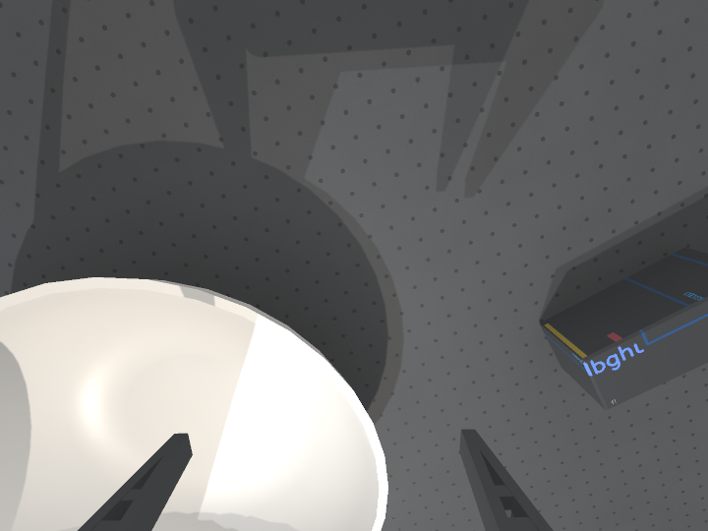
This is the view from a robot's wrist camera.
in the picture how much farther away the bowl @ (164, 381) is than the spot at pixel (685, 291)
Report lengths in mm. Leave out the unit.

26

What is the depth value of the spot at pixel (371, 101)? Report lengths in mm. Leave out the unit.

117

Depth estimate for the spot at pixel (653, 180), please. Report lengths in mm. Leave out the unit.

127

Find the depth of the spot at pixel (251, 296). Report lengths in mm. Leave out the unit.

137

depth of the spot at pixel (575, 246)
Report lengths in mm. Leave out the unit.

133

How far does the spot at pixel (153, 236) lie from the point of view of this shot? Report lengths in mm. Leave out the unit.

129

